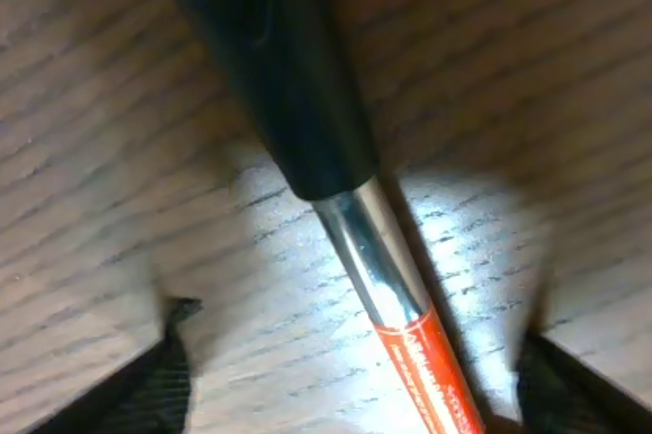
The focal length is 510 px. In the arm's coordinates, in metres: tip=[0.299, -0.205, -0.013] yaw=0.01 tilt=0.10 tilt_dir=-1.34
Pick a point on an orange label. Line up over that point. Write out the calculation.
Orange label: pixel (430, 381)
Going straight down, the gripper lands at: (348, 365)
Gap right in the image ≈ 0.013 m
Gap up in the image ≈ 0.006 m (measured parallel to the ground, though from here the point appears below the landing spot)
Image right, in the arm's axes = (cos(yaw), sin(yaw)) = (cos(0.01), sin(0.01)) = (1.000, 0.010)
Image up, in the arm's axes = (-sin(yaw), cos(yaw)) = (-0.010, 1.000)
Move = gap right × image right + gap up × image up = 0.013 × (1.000, 0.010) + 0.006 × (-0.010, 1.000) = (0.013, 0.006) m
Target = tip + move = (0.299, -0.205) + (0.013, 0.006) = (0.312, -0.199) m
Length of the move = √(0.013² + 0.006²) = 0.014 m
Already lined up (within 0.02 m)? 0.014 < 0.02, so yes
